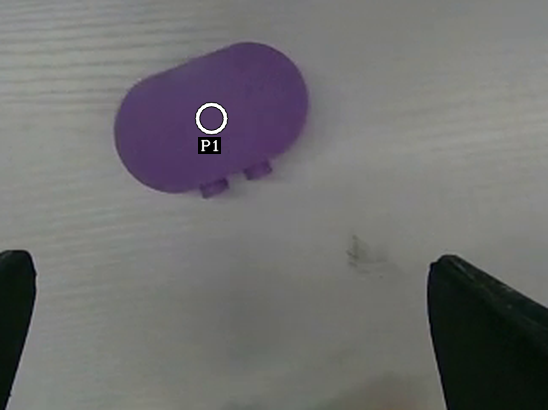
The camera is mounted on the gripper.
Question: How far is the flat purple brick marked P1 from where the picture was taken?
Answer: about 0.207 metres

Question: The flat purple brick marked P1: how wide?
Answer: about 0.039 metres

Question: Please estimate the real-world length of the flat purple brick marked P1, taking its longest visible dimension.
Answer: about 0.061 metres

